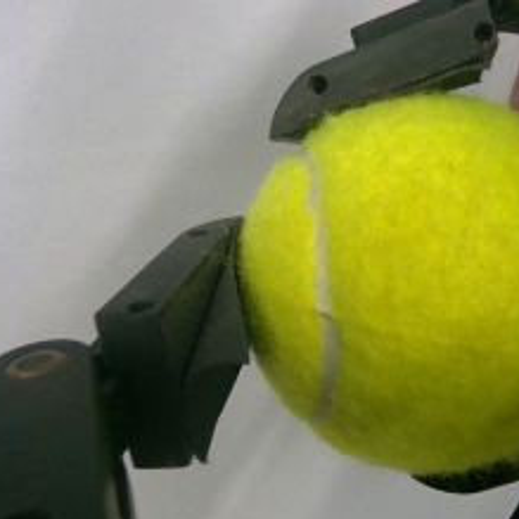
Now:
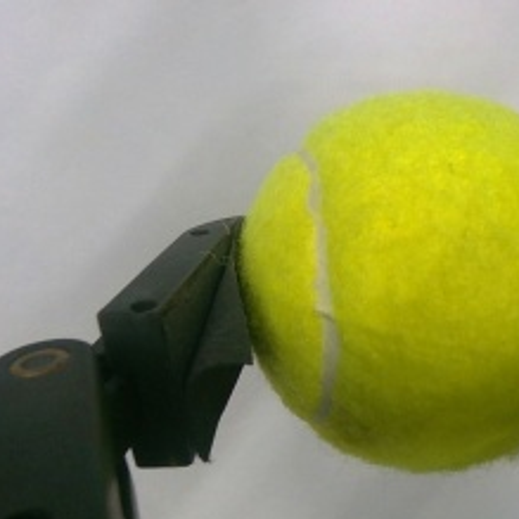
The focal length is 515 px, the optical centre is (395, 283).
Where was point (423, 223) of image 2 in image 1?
moved
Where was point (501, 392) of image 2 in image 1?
moved
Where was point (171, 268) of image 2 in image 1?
on the gripper
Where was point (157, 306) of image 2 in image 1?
on the gripper
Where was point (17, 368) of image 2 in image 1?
on the gripper
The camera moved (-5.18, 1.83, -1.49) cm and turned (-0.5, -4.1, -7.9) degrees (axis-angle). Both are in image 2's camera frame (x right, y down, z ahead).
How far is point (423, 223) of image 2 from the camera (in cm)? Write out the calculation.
Match in image 1: it moved, so can't triangulate
Estimated depth ≈ 7.7 cm
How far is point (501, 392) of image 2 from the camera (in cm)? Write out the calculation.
Match in image 1: it moved, so can't triangulate
Estimated depth ≈ 7.8 cm
